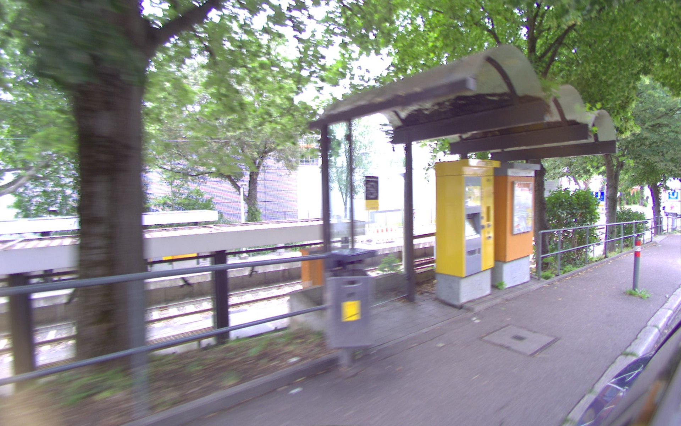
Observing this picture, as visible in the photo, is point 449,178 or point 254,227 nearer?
point 449,178

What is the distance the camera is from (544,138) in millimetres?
4884

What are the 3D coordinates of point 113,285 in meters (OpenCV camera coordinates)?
(-9.08, 3.02, 14.38)

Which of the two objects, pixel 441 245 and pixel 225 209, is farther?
pixel 225 209

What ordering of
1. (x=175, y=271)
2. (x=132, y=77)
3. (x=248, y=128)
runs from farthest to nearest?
(x=175, y=271) > (x=248, y=128) > (x=132, y=77)

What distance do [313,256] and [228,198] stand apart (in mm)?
29150

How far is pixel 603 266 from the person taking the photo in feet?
26.7

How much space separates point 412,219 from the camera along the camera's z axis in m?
4.91

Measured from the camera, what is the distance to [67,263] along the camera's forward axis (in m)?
6.53

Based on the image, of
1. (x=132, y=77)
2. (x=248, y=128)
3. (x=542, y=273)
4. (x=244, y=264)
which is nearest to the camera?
(x=132, y=77)

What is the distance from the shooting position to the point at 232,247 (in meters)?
8.23

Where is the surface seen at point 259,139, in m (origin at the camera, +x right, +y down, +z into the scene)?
(-1.81, -1.57, 8.27)

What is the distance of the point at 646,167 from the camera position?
17922 millimetres

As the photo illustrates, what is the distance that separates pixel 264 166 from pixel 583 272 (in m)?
21.4

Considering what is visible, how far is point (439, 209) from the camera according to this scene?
5.07 meters

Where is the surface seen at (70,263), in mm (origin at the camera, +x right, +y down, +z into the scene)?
(-4992, 985, 6614)

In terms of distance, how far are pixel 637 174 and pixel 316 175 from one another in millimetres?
26872

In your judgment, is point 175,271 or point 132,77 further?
point 175,271

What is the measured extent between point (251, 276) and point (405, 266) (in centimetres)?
959

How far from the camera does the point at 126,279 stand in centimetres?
1540

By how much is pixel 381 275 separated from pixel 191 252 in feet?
42.1

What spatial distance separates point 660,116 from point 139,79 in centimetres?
1716

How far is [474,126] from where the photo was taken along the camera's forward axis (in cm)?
410
